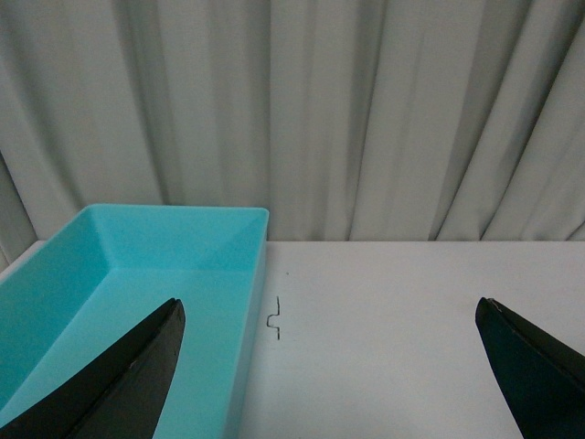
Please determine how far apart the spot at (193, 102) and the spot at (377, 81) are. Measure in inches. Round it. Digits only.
9
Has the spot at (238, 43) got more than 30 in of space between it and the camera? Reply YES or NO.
NO
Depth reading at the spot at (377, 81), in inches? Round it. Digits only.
17
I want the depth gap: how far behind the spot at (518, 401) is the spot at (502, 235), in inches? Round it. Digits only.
20
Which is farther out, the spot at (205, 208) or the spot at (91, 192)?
spot at (91, 192)
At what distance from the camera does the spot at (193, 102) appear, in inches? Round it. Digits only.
18
